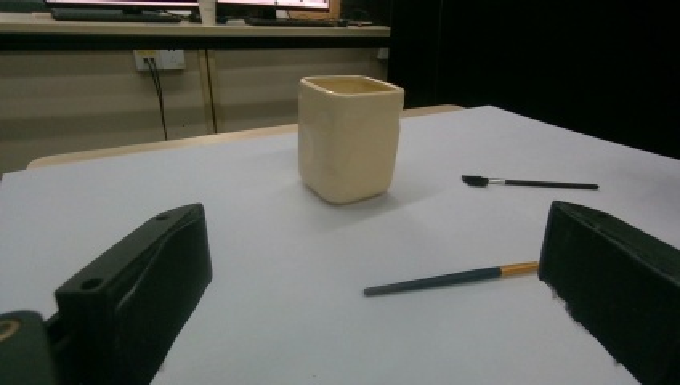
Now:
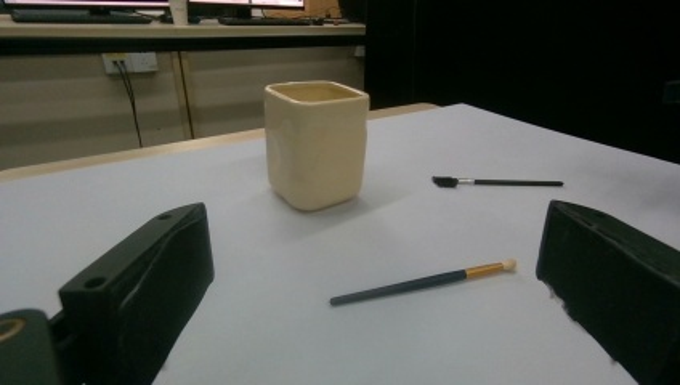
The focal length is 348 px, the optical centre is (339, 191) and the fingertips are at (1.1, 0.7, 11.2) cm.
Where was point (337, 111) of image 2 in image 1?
[373, 104]
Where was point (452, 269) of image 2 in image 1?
[486, 266]
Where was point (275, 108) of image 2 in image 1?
[310, 100]
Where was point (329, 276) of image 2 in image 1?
[360, 268]
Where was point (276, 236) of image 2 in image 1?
[307, 228]
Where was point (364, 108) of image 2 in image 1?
[399, 102]
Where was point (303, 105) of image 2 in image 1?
[340, 96]
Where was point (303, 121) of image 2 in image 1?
[339, 113]
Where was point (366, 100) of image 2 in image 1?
[401, 94]
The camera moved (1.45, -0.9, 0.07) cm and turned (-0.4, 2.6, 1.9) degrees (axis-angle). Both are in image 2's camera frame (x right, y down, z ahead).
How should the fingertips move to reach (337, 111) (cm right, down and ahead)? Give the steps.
Match in image 1: (373, 104)
Lens distortion: small
Without the rotation = (373, 104) rotated by (0.4, -2.6, -1.9) degrees = (354, 101)
Parallax in x = 354 - 337 = 17 px
Pixels from centre = 354 - 339 = 15 px
Depth = (focal length · move right - pixels from centre · move ahead) / parallax = (348 · 1.45 - 15 · 0.07) / 17 = (504.6 - 1.05) / 17 = 503.55 / 17 = 29.6 cm
Right of the camera = (x - centre x) · depth / focal length = (337 - 339) · 29.6 / 348 = -0.2 cm
Down from the camera = (y - centre y) · depth / focal length = (111 - 191) · 29.6 / 348 = -6.8 cm
From the fingertips = (right, down, depth) - fingertips = (-0.2, -6.8, 29.6) - (1.1, 0.7, 11.2) = (-1.3, -7.5, 18.4) cm
Would closing now pinch that exact spot? no
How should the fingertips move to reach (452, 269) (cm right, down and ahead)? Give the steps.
Match in image 1: (486, 266)
Lens distortion: small
Without the rotation = (486, 266) rotated by (0.4, -2.6, -1.9) degrees = (470, 258)
Parallax in x = 470 - 452 = 18 px
Pixels from centre = 470 - 339 = 131 px
Depth = (focal length · move right - pixels from centre · move ahead) / parallax = (348 · 1.45 - 131 · 0.07) / 18 = (504.6 - 9.17) / 18 = 495.43 / 18 = 27.5 cm
Right of the camera = (x - centre x) · depth / focal length = (452 - 339) · 27.5 / 348 = 8.9 cm
Down from the camera = (y - centre y) · depth / focal length = (269 - 191) · 27.5 / 348 = 6.2 cm
From the fingertips = (right, down, depth) - fingertips = (8.9, 6.2, 27.5) - (1.1, 0.7, 11.2) = (7.8, 5.5, 16.3) cm
Would closing now pinch that exact spot? no
